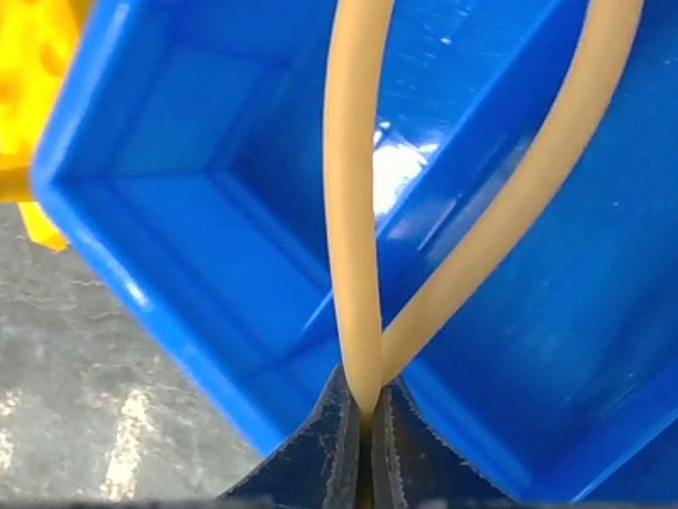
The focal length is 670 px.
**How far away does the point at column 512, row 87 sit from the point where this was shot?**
It's 162 mm away.

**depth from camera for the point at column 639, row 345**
199 mm, roughly.

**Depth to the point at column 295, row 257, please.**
Roughly 242 mm.

